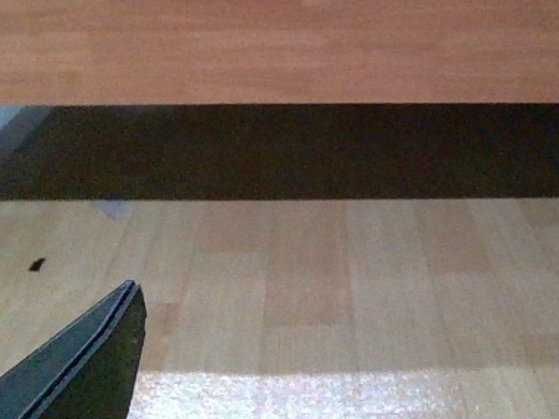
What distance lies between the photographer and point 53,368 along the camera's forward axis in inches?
3.28

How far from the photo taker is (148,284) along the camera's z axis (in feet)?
3.111

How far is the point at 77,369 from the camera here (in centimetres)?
8.4

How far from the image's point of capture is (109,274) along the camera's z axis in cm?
97.2

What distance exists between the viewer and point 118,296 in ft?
0.325
